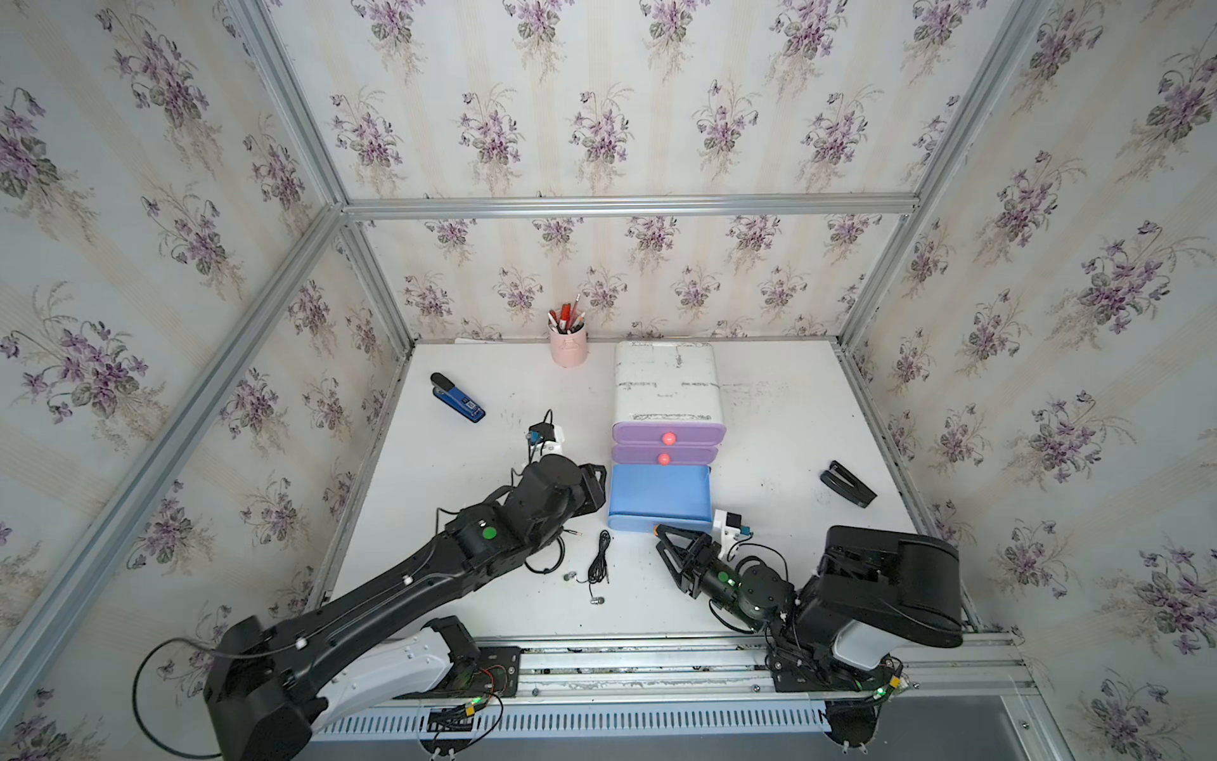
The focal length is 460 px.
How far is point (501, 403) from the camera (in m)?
1.10
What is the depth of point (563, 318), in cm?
113.9
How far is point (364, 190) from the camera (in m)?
0.94
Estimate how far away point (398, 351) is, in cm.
123.8
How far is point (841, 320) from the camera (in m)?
1.24
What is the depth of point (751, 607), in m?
0.64
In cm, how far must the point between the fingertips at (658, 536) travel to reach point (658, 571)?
9.9
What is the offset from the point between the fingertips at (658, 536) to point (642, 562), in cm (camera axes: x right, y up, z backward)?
-2.3, -7.1, -7.2
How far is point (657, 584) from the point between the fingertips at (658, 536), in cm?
11.1
